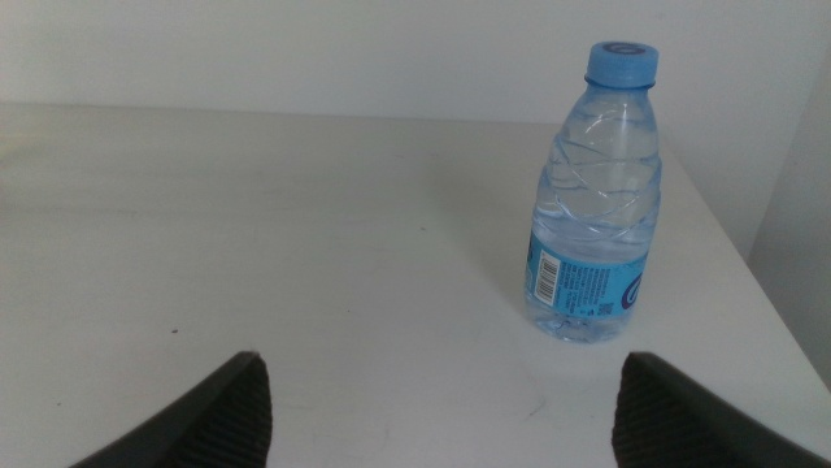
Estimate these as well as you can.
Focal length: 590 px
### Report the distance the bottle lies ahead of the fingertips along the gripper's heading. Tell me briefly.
18.4 centimetres or so.

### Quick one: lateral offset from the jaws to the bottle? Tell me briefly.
Should be 8.5 centimetres to the right.

